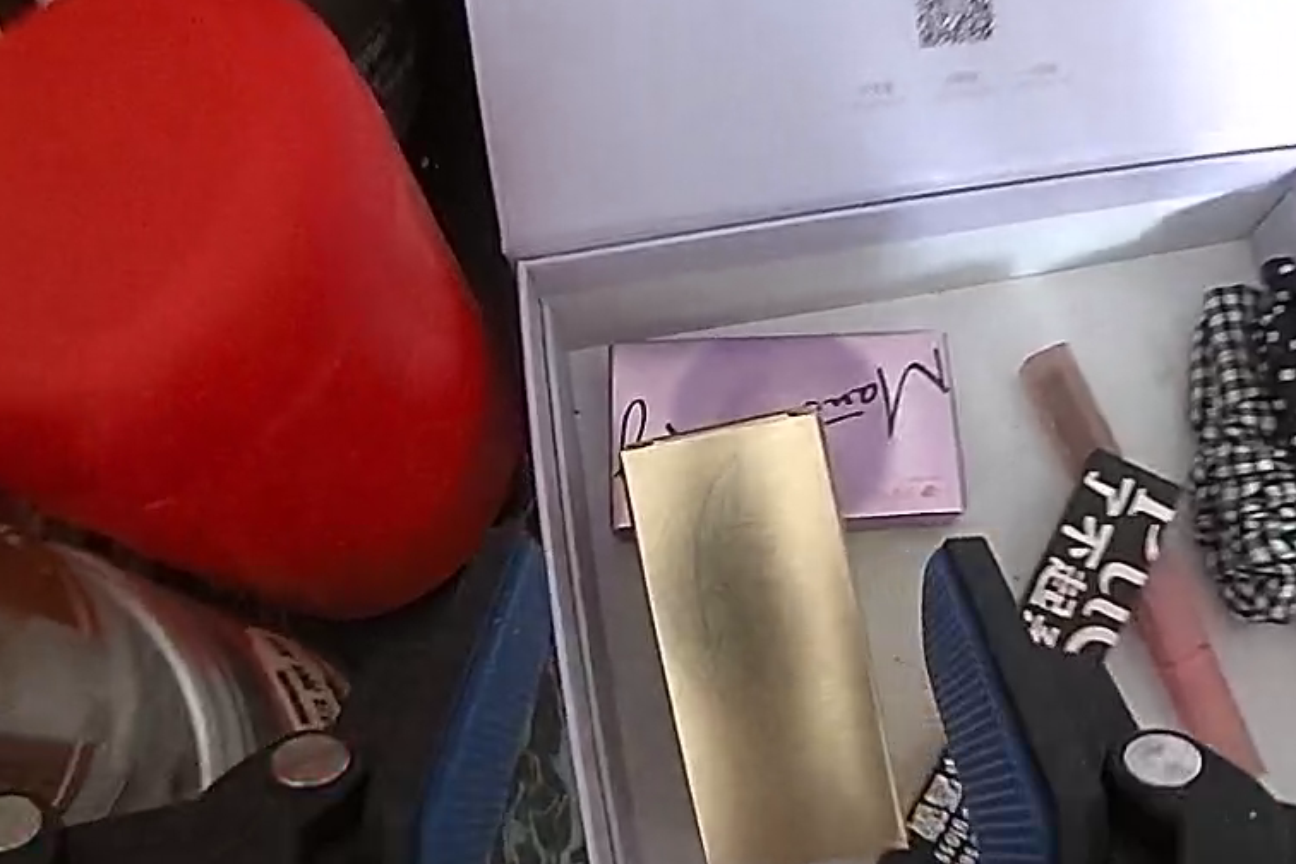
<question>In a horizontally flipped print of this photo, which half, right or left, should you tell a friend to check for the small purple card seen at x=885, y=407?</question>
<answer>Left</answer>
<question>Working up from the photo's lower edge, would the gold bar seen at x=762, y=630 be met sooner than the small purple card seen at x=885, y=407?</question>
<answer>Yes</answer>
